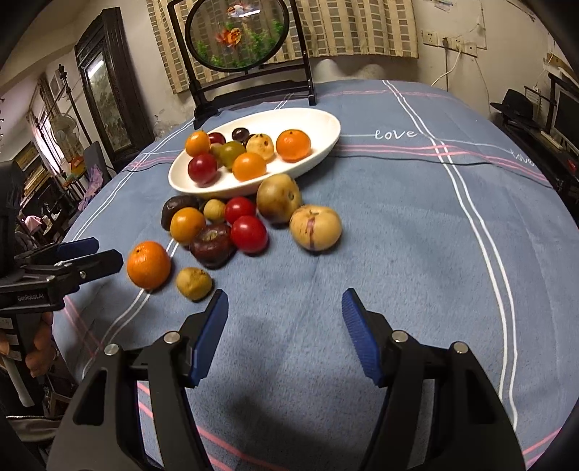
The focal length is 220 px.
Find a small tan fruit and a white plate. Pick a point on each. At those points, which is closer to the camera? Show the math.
Small tan fruit: pixel (314, 226), depth ~ 15.9 cm
White plate: pixel (320, 125), depth ~ 30.9 cm
Compare the depths: 15.9 < 30.9
Closer to the camera: small tan fruit
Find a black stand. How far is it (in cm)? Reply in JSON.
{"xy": [206, 108], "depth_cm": 57.9}
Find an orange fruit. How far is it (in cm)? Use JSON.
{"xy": [147, 262], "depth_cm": 16.7}
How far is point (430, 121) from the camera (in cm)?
29.7
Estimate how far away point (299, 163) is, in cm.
21.1
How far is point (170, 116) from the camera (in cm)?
131.7
